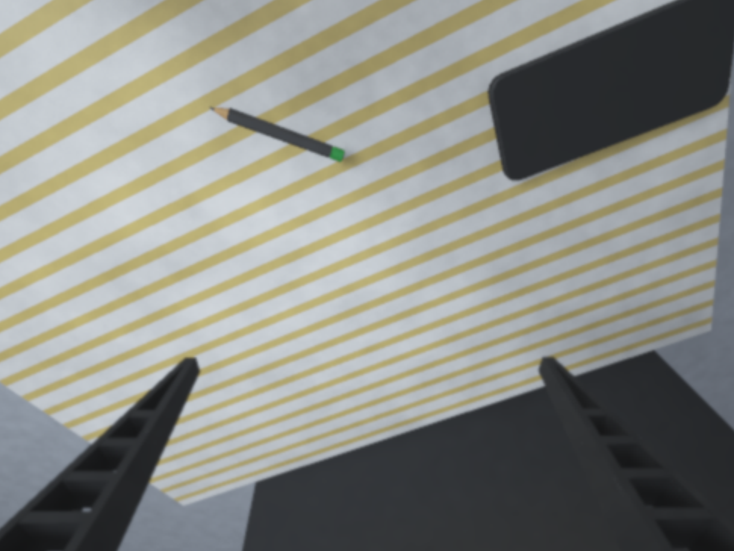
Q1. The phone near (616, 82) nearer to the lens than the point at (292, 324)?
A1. Yes

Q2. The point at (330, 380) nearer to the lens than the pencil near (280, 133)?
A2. No

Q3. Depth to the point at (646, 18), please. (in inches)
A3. 9.1 inches

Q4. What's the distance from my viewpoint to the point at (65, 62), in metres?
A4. 0.236 metres

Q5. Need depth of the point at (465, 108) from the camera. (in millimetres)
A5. 261 millimetres

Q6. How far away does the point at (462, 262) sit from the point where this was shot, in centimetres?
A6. 32.9 centimetres

